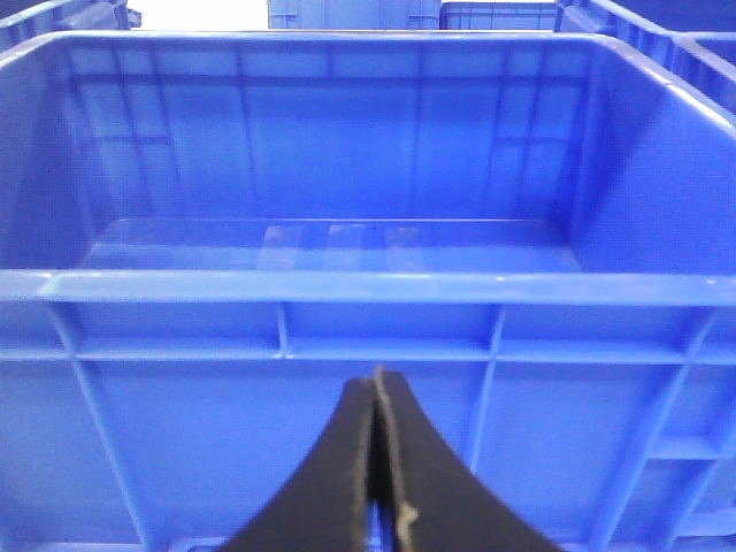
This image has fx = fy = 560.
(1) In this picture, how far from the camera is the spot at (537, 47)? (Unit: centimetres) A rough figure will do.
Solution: roughly 40 centimetres
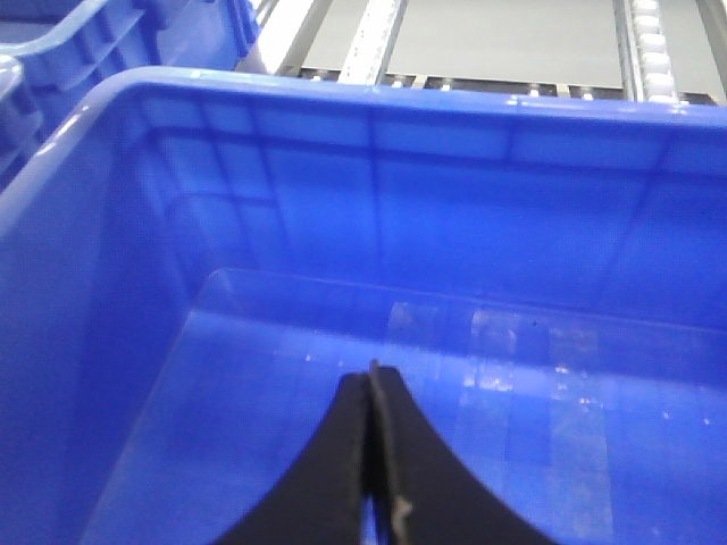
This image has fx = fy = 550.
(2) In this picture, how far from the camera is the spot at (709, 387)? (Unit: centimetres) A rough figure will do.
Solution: roughly 31 centimetres
